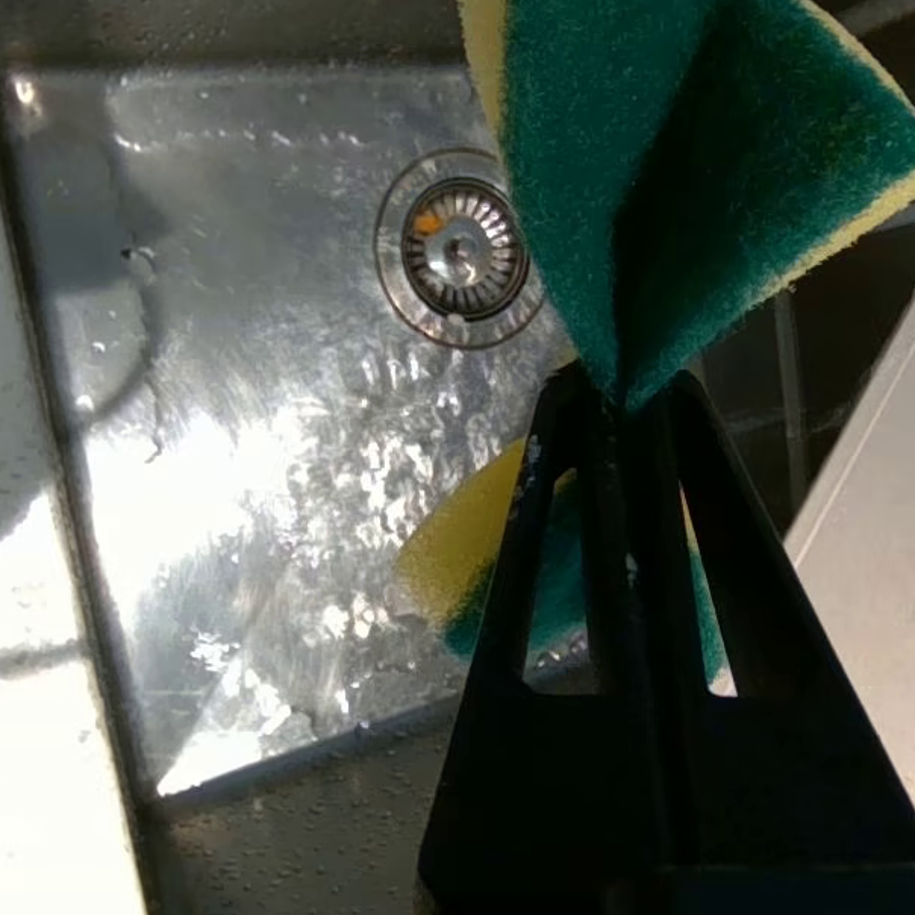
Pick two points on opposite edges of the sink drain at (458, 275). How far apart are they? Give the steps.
Actual size ≈ 10.7 cm
Edge pixels: (419, 160), (482, 345)
Size in the image = √((482 - 419)² + (345 - 160)²) = 195 px
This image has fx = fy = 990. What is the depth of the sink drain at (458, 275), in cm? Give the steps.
Depth = focal length × actual size / size in the image = 990 × 10.7 / 195 = 54.3 cm
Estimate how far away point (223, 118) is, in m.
0.485
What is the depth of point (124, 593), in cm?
47.4
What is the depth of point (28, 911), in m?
0.278
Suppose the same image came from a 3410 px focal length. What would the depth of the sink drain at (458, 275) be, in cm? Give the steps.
Depth = focal length × actual size / size in the image = 3410 × 10.7 / 195 = 187.1 cm
